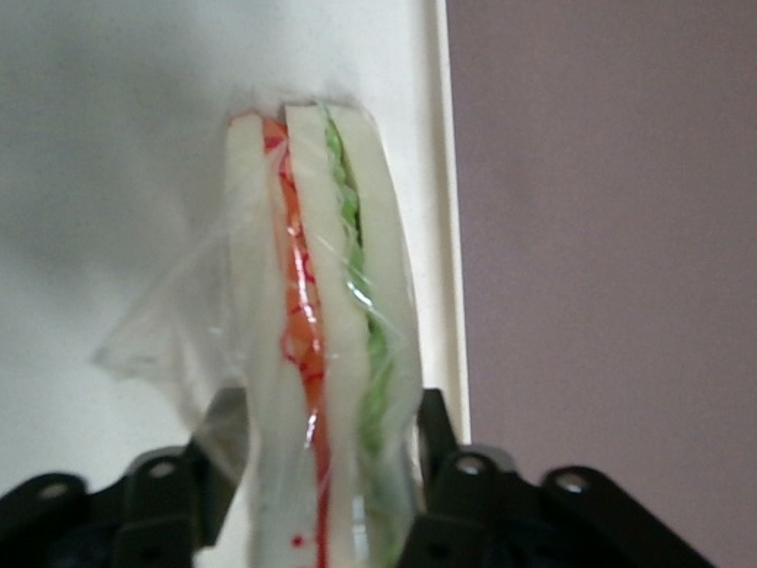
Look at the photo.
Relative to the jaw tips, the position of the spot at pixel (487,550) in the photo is lower.
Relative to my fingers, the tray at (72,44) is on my left.
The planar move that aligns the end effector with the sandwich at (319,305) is 0.003 m to the left and 0.033 m up.
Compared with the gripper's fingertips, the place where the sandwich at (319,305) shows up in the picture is higher.
